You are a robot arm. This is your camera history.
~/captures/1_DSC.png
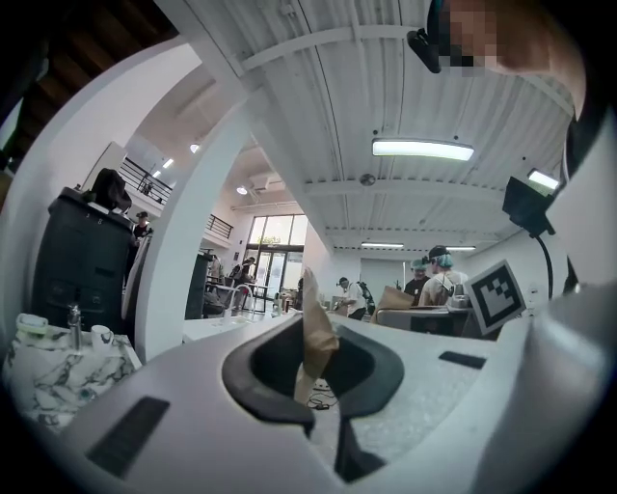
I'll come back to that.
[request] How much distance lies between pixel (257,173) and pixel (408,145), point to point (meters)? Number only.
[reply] 5.69
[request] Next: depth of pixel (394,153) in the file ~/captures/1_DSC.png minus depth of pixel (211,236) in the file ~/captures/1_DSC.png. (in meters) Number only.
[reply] -4.67
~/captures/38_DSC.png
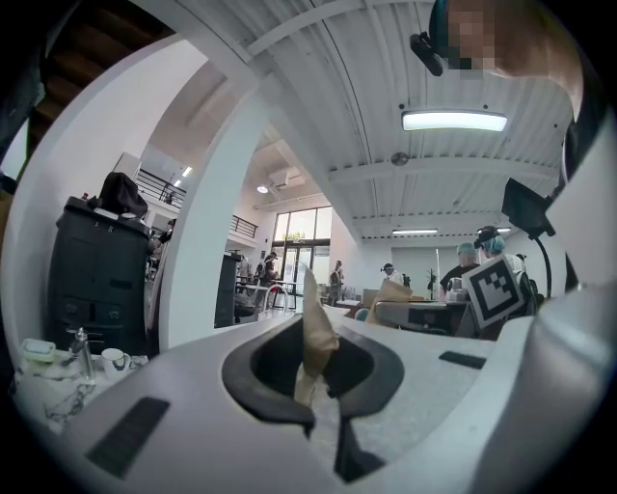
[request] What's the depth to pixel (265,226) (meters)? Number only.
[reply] 7.23
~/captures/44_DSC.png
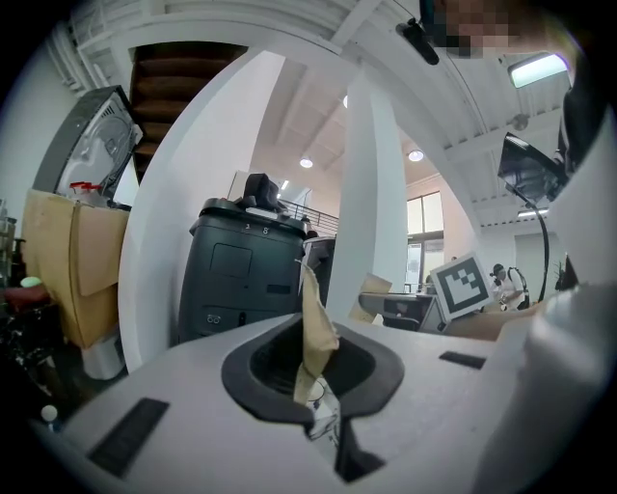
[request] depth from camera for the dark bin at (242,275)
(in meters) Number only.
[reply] 0.55
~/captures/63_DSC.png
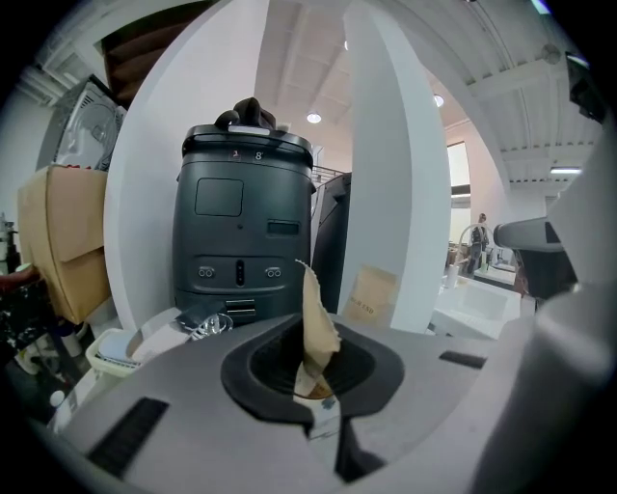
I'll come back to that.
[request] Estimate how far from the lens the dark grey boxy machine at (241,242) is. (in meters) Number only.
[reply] 0.45
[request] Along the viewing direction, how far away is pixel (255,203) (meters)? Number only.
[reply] 0.45
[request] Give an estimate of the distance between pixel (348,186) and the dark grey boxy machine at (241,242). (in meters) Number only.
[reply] 0.57
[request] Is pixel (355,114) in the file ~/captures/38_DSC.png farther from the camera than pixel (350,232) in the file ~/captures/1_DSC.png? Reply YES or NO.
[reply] NO
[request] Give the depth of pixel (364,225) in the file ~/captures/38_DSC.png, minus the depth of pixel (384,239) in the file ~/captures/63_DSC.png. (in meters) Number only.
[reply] 3.37
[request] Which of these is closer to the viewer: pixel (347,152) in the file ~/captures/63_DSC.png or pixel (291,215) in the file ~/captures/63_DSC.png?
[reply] pixel (291,215) in the file ~/captures/63_DSC.png
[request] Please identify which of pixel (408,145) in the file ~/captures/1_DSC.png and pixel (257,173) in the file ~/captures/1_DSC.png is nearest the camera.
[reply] pixel (408,145) in the file ~/captures/1_DSC.png
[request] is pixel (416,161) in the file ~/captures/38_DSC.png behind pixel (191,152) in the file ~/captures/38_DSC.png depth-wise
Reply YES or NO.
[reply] NO
